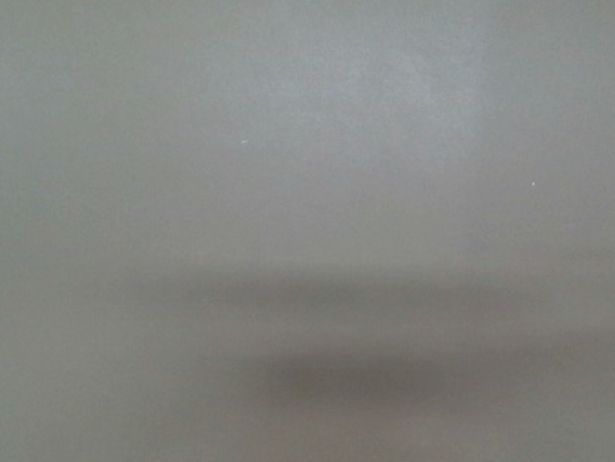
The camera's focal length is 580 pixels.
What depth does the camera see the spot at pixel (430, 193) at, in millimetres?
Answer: 538 millimetres
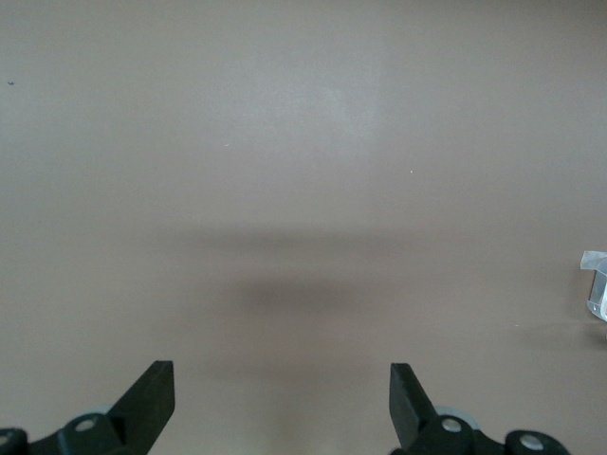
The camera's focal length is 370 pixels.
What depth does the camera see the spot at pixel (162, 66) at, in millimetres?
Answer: 509 millimetres
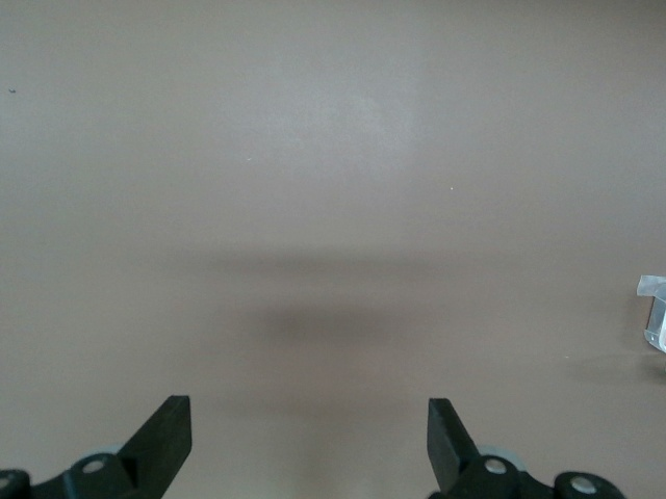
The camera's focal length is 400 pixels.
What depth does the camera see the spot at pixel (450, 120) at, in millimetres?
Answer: 525 millimetres
